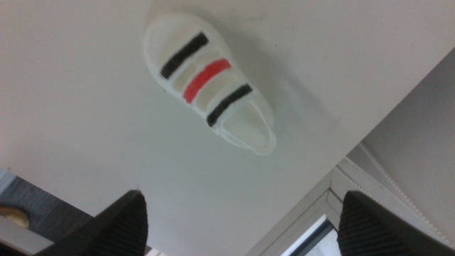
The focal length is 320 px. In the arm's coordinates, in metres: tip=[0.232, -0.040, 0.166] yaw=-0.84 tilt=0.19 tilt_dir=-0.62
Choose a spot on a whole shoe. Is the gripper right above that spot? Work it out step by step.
Whole shoe: at (207, 89)
Spot straight below the gripper: (206, 122)
Offset right in the picture ≈ 0.001 m
Offset up in the picture ≈ 0.023 m
Picture right, in the arm's axes = (cos(yaw), sin(yaw)) = (cos(-0.84), sin(-0.84)) = (0.667, -0.745)
Picture up, in the arm's axes = (-sin(yaw), cos(yaw)) = (0.745, 0.667)
Move = offset right × picture right + offset up × picture up = 0.001 × (0.667, -0.745) + 0.023 × (0.745, 0.667) = (0.018, 0.015) m
Goal = tip + move = (0.232, -0.040) + (0.018, 0.015) = (0.250, -0.025) m
Length of the move = √(0.018² + 0.015²) = 0.023 m
Lined up (within 0.02 m)? 0.023 ≥ 0.02, so no
